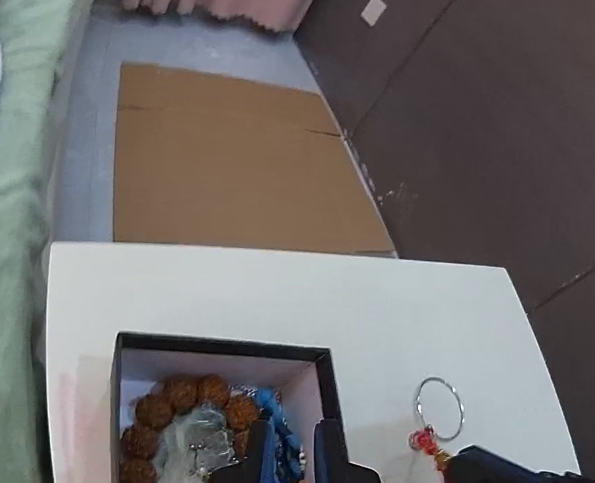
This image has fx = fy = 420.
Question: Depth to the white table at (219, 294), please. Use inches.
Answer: Approx. 10.5 inches.

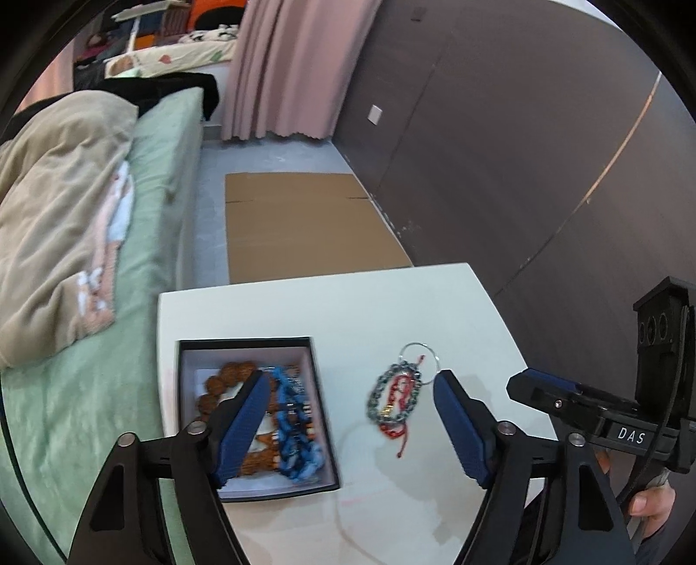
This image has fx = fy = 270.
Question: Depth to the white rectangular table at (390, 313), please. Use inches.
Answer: Approx. 12.4 inches.

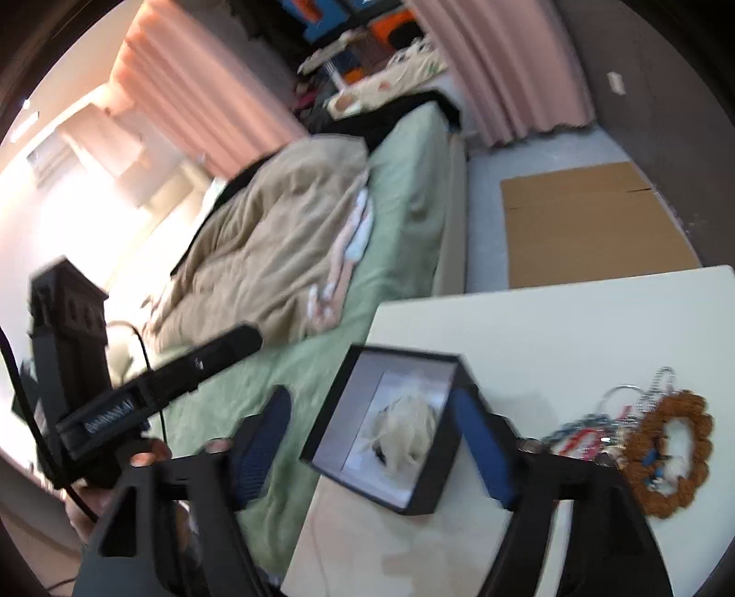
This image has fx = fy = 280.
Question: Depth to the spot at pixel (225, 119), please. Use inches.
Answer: Approx. 55.9 inches.

